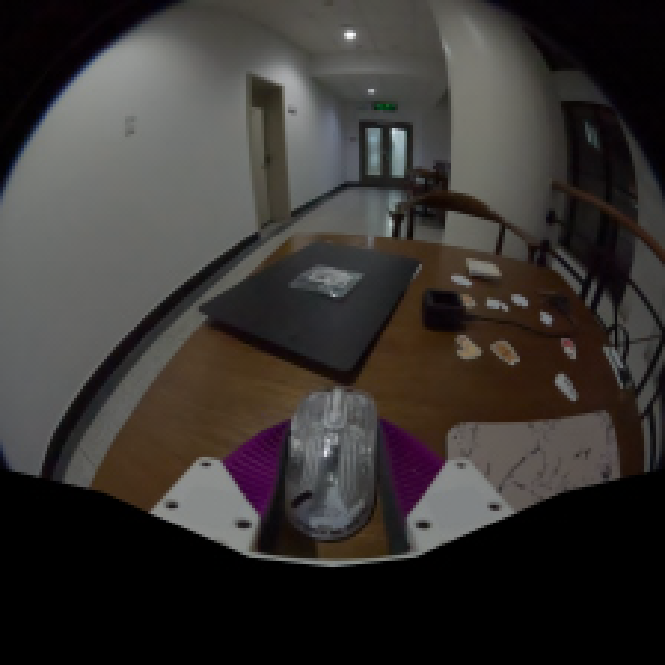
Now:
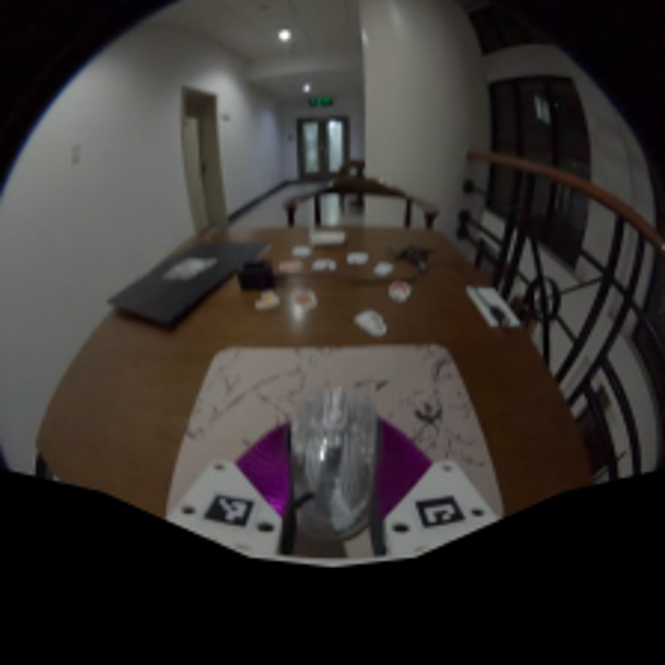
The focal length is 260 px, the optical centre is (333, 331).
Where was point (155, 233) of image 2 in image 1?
[217, 221]
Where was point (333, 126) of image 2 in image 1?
[397, 132]
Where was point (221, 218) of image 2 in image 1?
[284, 213]
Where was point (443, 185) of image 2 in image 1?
[530, 212]
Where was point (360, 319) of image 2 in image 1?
[558, 382]
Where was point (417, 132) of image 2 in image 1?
[507, 153]
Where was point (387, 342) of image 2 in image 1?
[581, 410]
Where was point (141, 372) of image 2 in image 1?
hidden
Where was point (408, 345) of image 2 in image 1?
[592, 413]
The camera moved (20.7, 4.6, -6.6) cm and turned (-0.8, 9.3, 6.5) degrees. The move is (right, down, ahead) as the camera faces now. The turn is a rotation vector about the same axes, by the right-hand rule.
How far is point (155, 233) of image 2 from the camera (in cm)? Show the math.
Match in image 1: (217, 221)
Lens distortion: too large to triangulate
Depth ≈ 196.1 cm
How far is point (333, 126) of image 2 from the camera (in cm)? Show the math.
Match in image 1: (397, 132)
Lens distortion: too large to triangulate
Depth ≈ 503.6 cm
